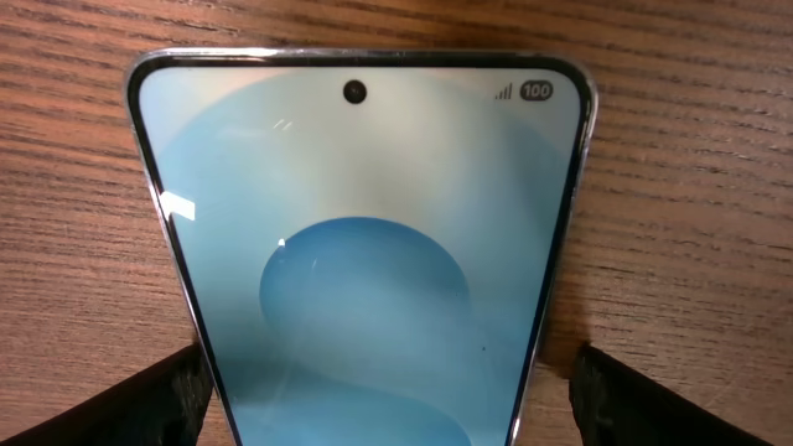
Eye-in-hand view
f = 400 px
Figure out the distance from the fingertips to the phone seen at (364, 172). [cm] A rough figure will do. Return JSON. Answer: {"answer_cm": 5}
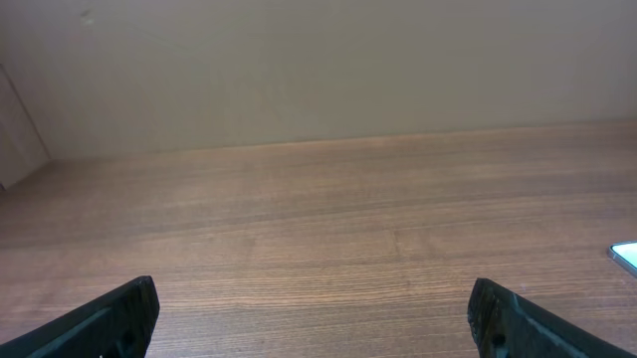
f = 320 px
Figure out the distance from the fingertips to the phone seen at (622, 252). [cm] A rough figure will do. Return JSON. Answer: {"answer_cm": 37}
